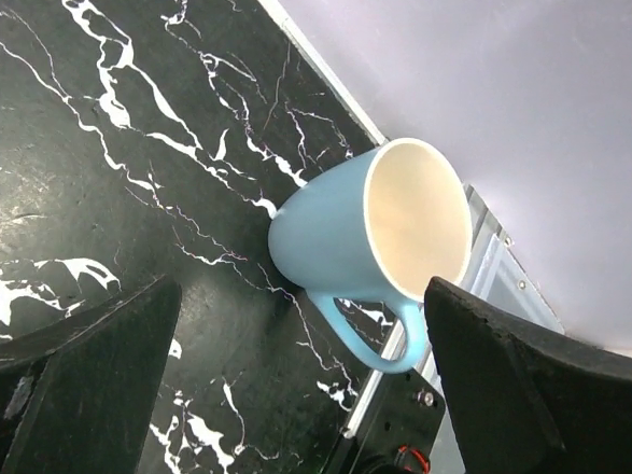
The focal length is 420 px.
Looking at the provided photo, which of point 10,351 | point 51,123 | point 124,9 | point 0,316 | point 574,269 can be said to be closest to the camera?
point 10,351

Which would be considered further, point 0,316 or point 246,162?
point 246,162

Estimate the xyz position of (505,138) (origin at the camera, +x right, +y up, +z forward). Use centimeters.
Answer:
(15.9, 8.3, 35.5)

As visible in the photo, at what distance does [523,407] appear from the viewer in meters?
0.081

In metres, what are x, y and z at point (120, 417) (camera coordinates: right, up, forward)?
(-0.048, -0.045, 0.102)

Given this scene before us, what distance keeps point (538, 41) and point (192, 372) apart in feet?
0.989

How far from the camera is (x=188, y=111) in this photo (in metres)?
0.255

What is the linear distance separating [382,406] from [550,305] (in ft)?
0.955

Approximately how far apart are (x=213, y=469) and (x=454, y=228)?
0.628 ft

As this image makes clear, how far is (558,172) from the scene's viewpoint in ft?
1.177

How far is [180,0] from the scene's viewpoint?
0.261 m

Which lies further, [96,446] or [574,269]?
[574,269]

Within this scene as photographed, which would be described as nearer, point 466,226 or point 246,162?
point 466,226

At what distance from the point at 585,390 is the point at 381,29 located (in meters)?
0.319

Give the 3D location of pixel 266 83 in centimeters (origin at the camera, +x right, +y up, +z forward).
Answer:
(-3.5, 10.7, 29.3)

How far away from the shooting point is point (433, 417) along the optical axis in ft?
1.117

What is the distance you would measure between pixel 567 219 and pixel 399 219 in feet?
0.732

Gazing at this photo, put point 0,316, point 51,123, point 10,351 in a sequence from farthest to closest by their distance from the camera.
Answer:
point 51,123
point 0,316
point 10,351

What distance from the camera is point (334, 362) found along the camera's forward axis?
296mm

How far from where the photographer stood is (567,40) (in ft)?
0.886

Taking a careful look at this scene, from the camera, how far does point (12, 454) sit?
0.067 meters

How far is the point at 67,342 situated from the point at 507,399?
0.091 m

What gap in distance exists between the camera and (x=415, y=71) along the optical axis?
34.1 cm
